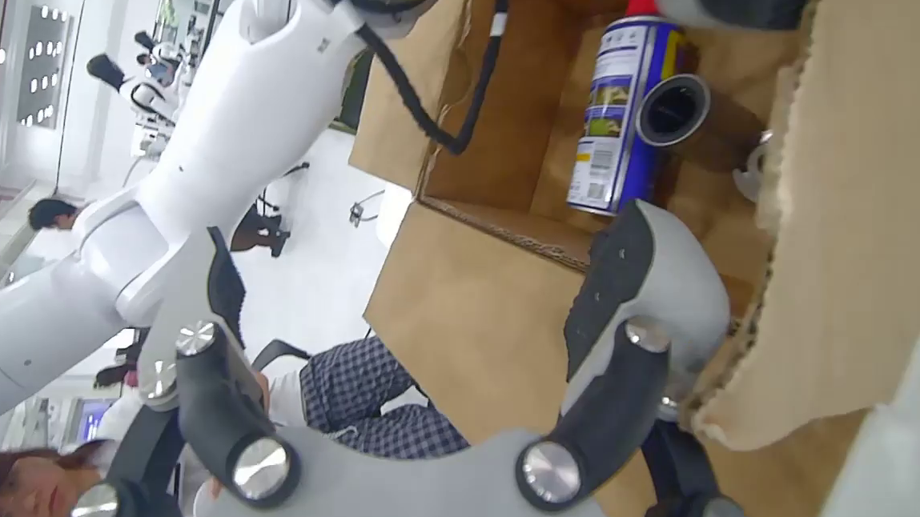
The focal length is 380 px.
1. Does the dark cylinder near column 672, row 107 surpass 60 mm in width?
no
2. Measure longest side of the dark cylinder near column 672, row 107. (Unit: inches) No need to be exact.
3 in
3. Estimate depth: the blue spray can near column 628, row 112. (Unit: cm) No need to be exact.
29 cm
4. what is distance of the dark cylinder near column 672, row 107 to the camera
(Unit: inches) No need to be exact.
10 in
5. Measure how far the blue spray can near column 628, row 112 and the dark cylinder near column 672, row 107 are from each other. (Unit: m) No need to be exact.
0.03 m
